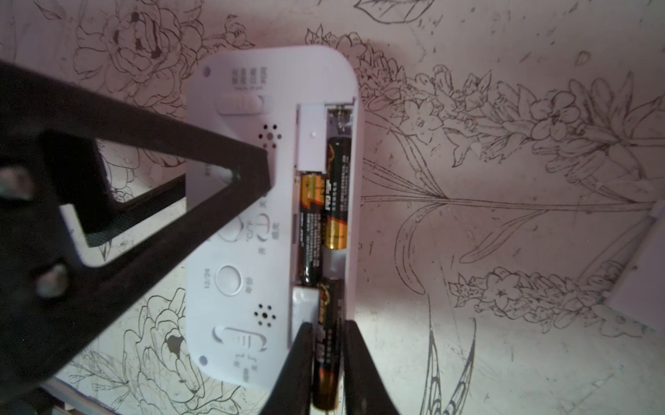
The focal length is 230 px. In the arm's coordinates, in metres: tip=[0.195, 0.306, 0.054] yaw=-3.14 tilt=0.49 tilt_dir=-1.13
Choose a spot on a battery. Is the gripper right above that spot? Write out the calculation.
Battery: pixel (326, 374)
Going straight down, the gripper lands at: (328, 336)
Error right in the picture: about 0.000 m
Error up in the picture: about -0.010 m
Picture right, in the arm's axes = (cos(yaw), sin(yaw)) = (cos(-3.14), sin(-3.14)) = (-1.000, -0.002)
Picture up, in the arm's axes = (-sin(yaw), cos(yaw)) = (0.002, -1.000)
Move = error right * picture right + error up * picture up = 0.000 * (-1.000, -0.002) + (-0.010) * (0.002, -1.000) = (0.000, 0.010) m
New position = tip + move = (0.195, 0.306) + (0.000, 0.010) = (0.195, 0.316) m
Length of the move = sqrt(0.000^2 + 0.010^2) = 0.010 m
Lined up (within 0.02 m)? 0.010 < 0.02, so yes
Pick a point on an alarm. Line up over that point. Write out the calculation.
Alarm: pixel (248, 230)
Going straight down, the gripper lands at: (328, 336)
Error right in the picture: about -0.034 m
Error up in the picture: about 0.039 m
Picture right, in the arm's axes = (cos(yaw), sin(yaw)) = (cos(-3.14), sin(-3.14)) = (-1.000, -0.002)
Picture up, in the arm's axes = (-sin(yaw), cos(yaw)) = (0.002, -1.000)
Move = error right * picture right + error up * picture up = -0.034 * (-1.000, -0.002) + 0.039 * (0.002, -1.000) = (0.034, -0.039) m
New position = tip + move = (0.195, 0.306) + (0.034, -0.039) = (0.229, 0.267) m
Length of the move = sqrt(0.034^2 + (-0.039)^2) = 0.052 m
Lined up before the move (within 0.02 m)? 0.052 >= 0.02, so no
